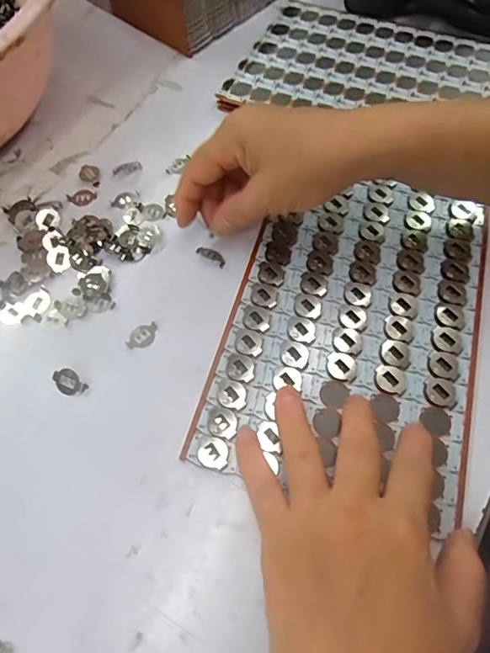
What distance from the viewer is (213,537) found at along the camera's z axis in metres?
0.261

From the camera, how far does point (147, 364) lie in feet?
1.022

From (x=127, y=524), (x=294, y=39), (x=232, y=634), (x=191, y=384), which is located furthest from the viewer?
(x=294, y=39)

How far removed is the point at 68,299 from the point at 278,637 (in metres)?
0.241

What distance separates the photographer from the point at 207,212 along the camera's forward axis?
1.093 feet

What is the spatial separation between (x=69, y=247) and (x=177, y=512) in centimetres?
20.3

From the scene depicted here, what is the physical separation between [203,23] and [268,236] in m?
0.242

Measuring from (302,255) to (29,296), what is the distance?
0.195m

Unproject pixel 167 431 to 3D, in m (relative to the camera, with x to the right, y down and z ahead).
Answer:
(-0.047, 0.064, 0.291)

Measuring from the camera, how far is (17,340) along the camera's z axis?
322mm

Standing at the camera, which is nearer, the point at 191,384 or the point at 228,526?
the point at 228,526

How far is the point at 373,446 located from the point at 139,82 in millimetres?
381

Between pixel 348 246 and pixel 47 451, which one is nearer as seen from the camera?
pixel 47 451

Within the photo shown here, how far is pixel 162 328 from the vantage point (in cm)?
32.3

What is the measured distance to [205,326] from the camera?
0.322m

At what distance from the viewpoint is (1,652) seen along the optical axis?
0.242 meters

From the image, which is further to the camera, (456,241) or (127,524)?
(456,241)

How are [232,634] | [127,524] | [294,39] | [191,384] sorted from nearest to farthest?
[232,634] < [127,524] < [191,384] < [294,39]

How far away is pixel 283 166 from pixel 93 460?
8.14 inches

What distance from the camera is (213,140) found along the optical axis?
11.51 inches

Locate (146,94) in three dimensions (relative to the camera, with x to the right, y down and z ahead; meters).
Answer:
(-0.089, -0.208, 0.430)

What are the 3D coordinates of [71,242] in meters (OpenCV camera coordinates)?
(-0.127, -0.062, 0.352)

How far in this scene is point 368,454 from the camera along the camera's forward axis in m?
0.243
